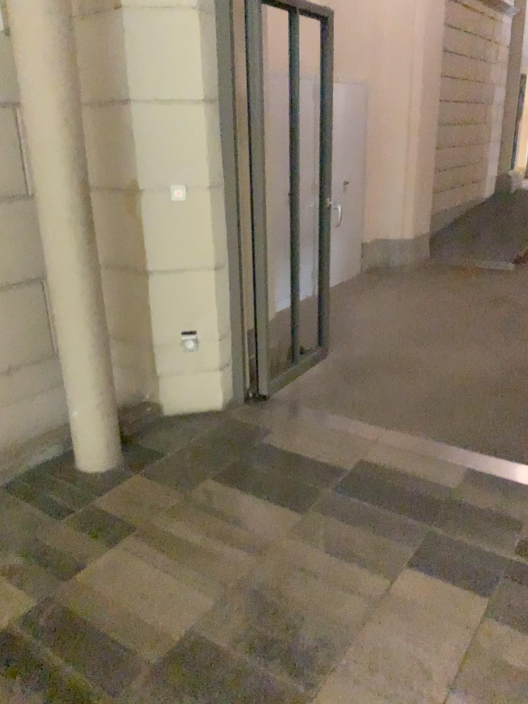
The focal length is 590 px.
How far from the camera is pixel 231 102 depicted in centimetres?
291

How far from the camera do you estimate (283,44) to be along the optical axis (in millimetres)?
4488

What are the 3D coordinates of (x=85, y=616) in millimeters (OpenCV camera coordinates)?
(-591, 875, 1942)

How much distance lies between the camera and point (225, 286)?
3160 millimetres

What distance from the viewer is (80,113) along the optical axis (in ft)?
7.95

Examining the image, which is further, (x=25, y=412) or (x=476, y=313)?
(x=476, y=313)

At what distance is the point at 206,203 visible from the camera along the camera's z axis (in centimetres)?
297

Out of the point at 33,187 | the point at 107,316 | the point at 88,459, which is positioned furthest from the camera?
the point at 107,316

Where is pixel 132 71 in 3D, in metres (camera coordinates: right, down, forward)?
(-0.61, -1.27, 2.69)

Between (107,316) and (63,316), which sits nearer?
(63,316)

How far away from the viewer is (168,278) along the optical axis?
119 inches

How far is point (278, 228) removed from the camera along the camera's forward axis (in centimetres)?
393

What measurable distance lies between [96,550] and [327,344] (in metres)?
2.51

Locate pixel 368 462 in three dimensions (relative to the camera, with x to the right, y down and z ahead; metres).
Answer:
(0.49, 0.53, 2.80)

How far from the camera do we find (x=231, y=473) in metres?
2.74

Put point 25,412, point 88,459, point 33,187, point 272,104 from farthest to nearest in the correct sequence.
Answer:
point 272,104 → point 25,412 → point 88,459 → point 33,187

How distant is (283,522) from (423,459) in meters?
0.81

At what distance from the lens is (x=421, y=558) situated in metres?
2.17

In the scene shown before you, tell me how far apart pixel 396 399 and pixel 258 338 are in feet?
2.94

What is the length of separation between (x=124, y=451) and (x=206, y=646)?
1.30m

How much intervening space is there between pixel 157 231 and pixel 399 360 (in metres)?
1.93

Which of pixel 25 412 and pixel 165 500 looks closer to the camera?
pixel 165 500

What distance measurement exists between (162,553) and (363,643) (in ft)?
2.67
